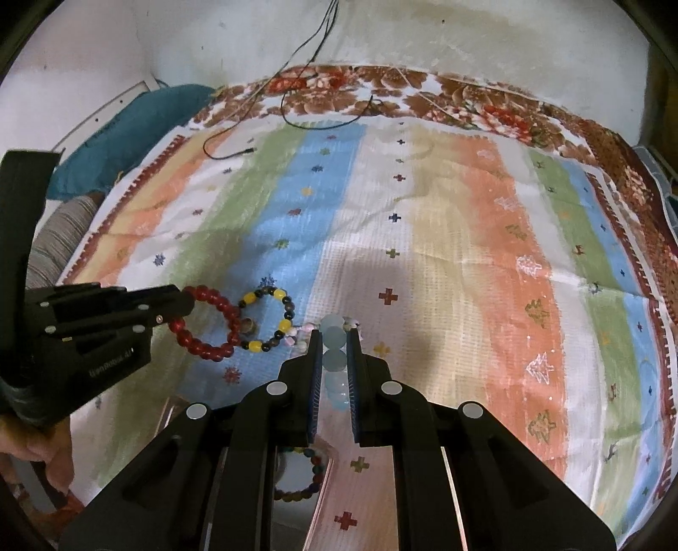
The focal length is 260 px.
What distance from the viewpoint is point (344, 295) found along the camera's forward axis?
0.276 meters

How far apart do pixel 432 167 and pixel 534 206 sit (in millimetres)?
197

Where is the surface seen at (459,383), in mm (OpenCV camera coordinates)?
(114, 100, 211)

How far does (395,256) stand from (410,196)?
0.116 m

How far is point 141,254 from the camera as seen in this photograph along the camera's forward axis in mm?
338

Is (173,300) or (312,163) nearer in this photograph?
(173,300)

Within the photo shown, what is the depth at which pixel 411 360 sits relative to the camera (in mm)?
229

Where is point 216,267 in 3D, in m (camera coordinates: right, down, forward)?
(-0.159, -0.012, 0.314)

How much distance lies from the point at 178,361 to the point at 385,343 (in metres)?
0.225

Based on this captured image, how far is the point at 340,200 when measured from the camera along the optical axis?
36.5cm

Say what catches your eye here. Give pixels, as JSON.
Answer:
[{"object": "red glass-bead bracelet", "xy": [205, 322]}]

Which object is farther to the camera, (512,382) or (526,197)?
(526,197)

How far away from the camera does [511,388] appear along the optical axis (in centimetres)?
20.1

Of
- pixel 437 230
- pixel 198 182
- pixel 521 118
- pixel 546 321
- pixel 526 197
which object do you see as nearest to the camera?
pixel 546 321

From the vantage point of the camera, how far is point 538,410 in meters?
0.181

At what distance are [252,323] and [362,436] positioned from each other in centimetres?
22.6

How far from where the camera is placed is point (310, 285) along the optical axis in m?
0.287

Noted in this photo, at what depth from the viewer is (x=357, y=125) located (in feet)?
1.665
